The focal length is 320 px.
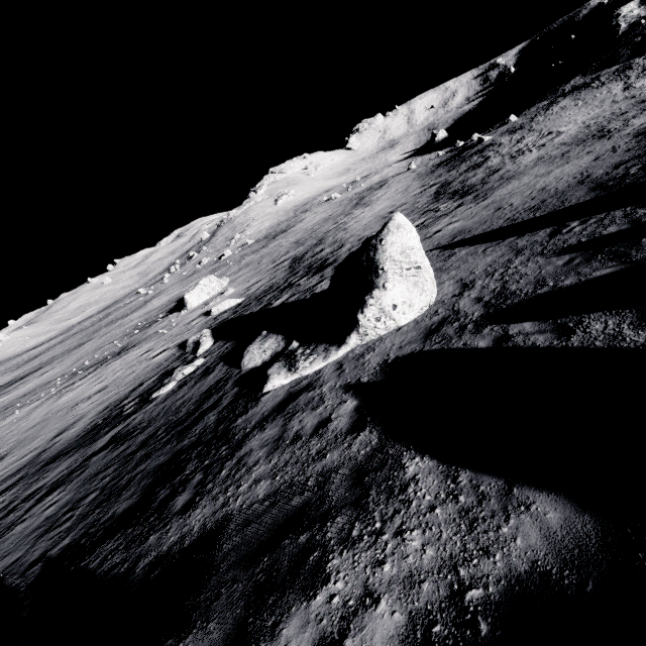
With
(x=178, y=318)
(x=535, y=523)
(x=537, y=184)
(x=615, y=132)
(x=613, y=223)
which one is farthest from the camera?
(x=178, y=318)

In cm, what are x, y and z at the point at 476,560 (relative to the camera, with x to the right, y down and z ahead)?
(161, 248, 338)

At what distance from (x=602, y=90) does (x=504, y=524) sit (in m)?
50.1

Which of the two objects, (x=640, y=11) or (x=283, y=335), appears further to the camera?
(x=640, y=11)

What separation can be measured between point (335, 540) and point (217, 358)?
13.3m

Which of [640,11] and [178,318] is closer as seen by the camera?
[178,318]

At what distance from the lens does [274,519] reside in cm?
526

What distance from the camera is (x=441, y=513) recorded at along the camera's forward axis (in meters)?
4.00

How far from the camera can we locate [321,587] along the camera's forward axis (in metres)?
3.74

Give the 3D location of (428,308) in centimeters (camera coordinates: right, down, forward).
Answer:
(314, -44, 962)

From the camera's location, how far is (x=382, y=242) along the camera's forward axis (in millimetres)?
10008

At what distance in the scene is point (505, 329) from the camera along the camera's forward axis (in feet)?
22.4

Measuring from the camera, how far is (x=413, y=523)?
13.2 ft

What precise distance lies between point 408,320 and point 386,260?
6.36 ft

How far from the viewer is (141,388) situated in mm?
18672

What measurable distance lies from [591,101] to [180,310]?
165 ft

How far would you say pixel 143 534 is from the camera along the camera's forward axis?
6863mm

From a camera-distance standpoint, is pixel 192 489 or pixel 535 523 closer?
pixel 535 523

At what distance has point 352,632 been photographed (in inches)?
127

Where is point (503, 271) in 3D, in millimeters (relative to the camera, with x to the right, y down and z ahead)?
(5260, -1518, 9430)

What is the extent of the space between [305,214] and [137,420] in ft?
230

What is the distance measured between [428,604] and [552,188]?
17.7 meters

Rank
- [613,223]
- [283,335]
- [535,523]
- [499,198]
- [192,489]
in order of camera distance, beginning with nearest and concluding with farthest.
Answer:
[535,523]
[192,489]
[613,223]
[283,335]
[499,198]
